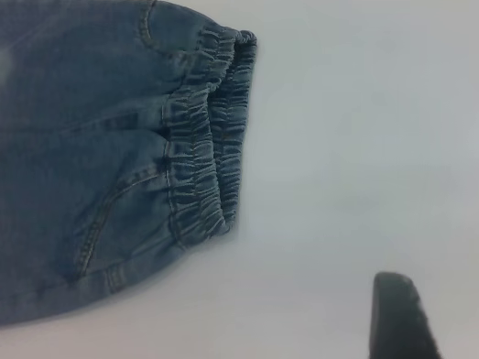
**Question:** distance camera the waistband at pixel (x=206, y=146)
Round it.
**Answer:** roughly 48 cm

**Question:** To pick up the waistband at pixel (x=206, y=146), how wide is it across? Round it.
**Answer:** roughly 7 cm

